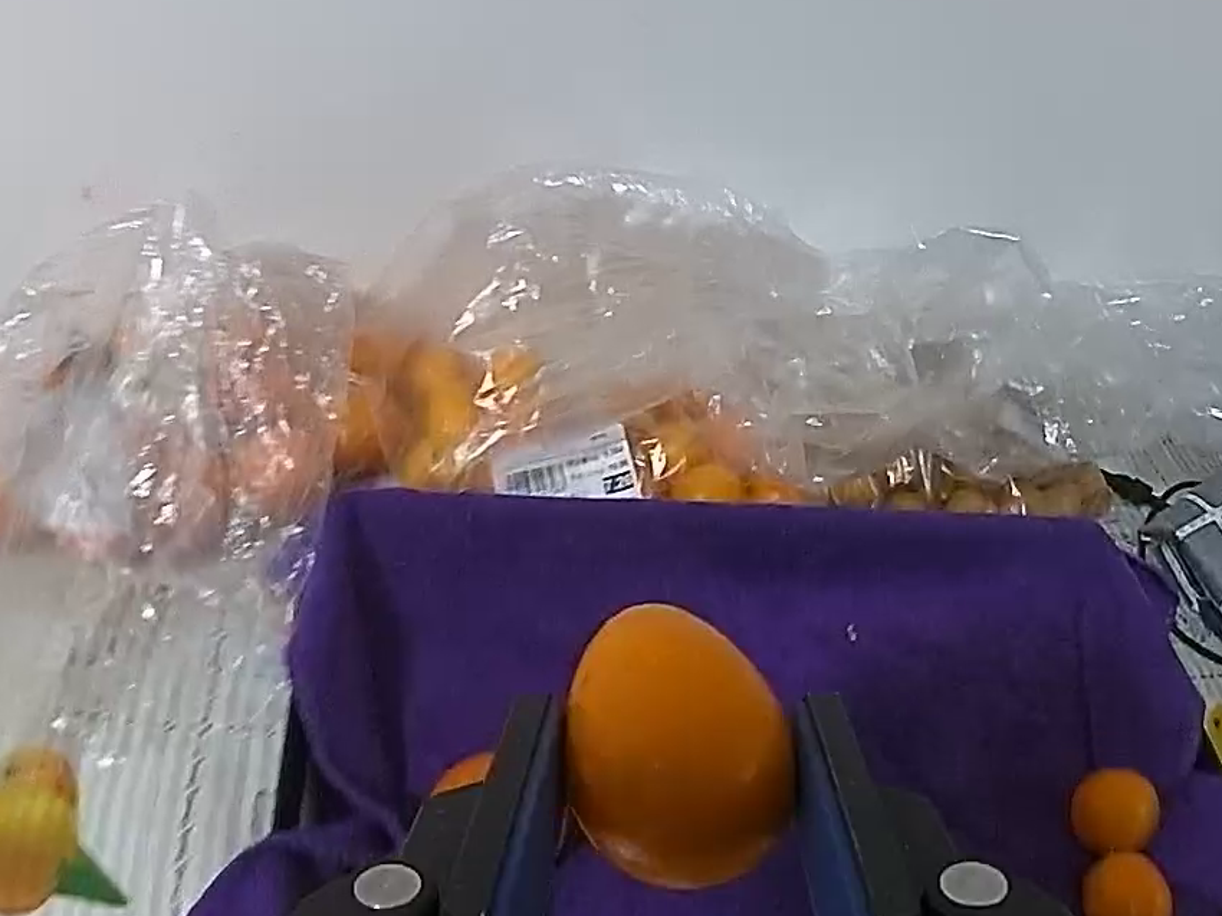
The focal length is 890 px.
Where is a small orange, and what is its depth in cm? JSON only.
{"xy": [1124, 893], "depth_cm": 24.9}
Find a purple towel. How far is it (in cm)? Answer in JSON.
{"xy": [997, 660], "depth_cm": 34.8}
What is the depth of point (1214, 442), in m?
0.42
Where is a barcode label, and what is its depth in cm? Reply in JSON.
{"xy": [590, 465], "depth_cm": 35.6}
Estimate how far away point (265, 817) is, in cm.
25.3
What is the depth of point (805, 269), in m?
0.36
